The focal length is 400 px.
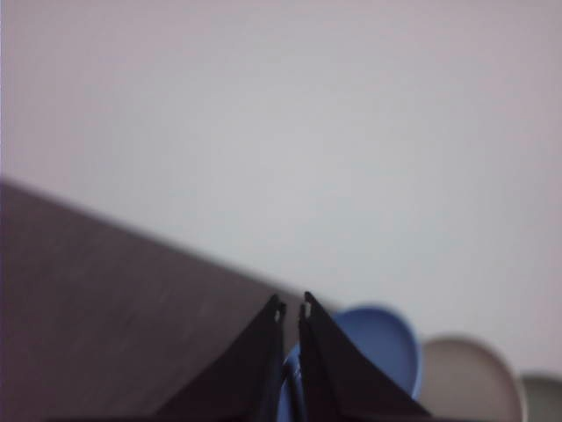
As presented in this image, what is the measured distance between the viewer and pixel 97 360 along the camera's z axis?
456mm

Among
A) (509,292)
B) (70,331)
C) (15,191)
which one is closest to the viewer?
(70,331)

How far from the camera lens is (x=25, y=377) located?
395mm

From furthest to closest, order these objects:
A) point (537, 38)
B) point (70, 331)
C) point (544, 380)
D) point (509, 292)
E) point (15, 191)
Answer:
point (509, 292)
point (15, 191)
point (537, 38)
point (544, 380)
point (70, 331)

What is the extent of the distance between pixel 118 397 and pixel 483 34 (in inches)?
29.51

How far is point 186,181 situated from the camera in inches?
29.33

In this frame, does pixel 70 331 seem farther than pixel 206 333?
No

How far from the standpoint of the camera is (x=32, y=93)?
27.35 inches

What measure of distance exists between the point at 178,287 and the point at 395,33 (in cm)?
56.5

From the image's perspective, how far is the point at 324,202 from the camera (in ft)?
2.51

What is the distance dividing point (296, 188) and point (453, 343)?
0.38 m

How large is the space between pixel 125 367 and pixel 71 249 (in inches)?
9.94

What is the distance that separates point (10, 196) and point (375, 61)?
67.3 cm

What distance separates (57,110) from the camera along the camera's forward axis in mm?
702

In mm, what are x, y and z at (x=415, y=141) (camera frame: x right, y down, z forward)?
(224, -126, 725)

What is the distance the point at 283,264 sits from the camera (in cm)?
80.6

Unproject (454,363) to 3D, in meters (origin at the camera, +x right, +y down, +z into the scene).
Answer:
(0.200, 0.189, 0.495)

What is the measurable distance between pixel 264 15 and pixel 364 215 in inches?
15.65

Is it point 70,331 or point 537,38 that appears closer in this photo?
point 70,331

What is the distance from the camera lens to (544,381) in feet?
1.75

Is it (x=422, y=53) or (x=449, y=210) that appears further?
(x=449, y=210)

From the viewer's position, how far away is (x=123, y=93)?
2.287 feet

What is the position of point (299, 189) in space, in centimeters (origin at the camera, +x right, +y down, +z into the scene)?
(1.4, -4.0, 75.7)
